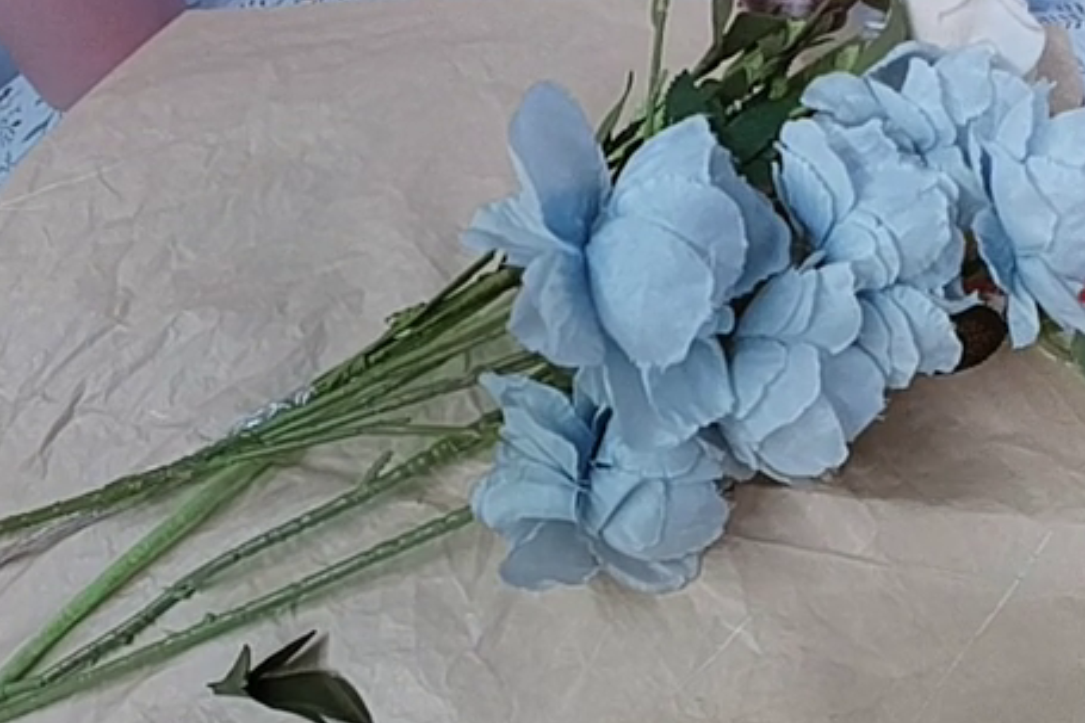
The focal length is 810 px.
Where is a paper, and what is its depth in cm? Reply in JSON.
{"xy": [900, 676], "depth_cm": 18.3}
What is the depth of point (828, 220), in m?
0.170
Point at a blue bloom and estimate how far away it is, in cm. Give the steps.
Position in the image: (587, 504)
Edges: (485, 479), (724, 502)
Apparent size = sqrt((724 - 485)**2 + (502 - 479)**2) = 240 px
Actual size ~ 6.4 cm
Depth = focal length * actual size / apparent size = 810 * 6.4 / 240 = 21.6 cm
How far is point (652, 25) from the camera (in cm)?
33.7
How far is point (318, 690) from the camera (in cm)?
23.3
